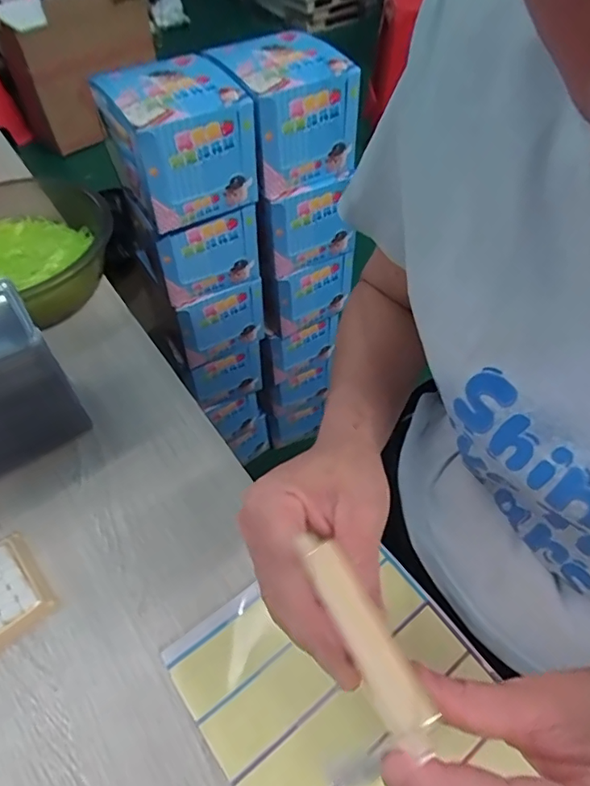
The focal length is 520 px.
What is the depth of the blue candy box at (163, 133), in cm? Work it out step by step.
Edge pixels: (161, 60), (208, 219)
Real span ≈ 21.2 cm
Span in pixels = √((208 − 161)² + (219 − 60)²) = 166 px
Distance from the camera = focal length × real span ÷ span in pixels = 520 × 21.2 ÷ 166 = 66.4 cm
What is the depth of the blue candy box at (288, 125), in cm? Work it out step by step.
Edge pixels: (272, 34), (324, 177)
Real span ≈ 20.8 cm
Span in pixels = √((324 − 272)² + (177 − 34)²) = 152 px
Distance from the camera = focal length × real span ÷ span in pixels = 520 × 20.8 ÷ 152 = 71.2 cm
